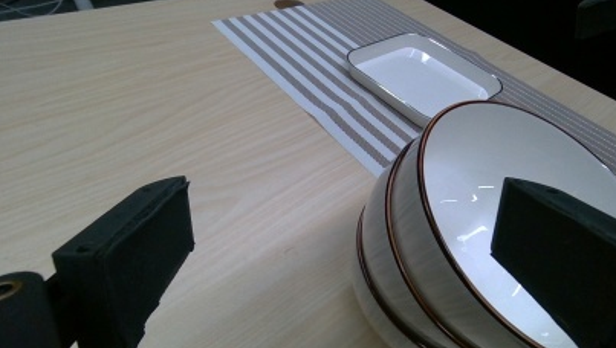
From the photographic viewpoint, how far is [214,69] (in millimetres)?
372

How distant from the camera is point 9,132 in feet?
0.910

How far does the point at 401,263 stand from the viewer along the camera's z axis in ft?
0.439

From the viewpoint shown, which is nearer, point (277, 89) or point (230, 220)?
point (230, 220)

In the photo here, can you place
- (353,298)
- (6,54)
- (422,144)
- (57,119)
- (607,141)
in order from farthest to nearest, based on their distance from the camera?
(607,141) → (6,54) → (57,119) → (353,298) → (422,144)

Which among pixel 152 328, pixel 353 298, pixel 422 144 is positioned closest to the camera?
pixel 422 144

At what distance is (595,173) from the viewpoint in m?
0.160

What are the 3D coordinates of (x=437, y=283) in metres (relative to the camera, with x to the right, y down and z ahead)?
(0.047, 0.039, 0.118)

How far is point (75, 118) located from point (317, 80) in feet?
0.794

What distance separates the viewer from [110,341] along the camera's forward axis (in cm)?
6.2

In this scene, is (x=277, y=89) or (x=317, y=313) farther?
(x=277, y=89)

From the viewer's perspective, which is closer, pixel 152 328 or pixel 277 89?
pixel 152 328

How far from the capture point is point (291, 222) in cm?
25.3

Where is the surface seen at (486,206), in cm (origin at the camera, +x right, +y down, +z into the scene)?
(9.8, 1.8, 18.0)

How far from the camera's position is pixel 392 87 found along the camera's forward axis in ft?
1.269

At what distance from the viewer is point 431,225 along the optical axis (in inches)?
4.54

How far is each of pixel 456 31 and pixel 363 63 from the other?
0.218 metres

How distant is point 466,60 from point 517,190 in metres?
0.398

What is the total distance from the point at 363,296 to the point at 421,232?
0.068 meters

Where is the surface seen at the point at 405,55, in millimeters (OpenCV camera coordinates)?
(131, -159, 442)

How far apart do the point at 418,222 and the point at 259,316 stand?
0.131 m

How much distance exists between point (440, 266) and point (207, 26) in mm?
430

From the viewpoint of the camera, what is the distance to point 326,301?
217 millimetres
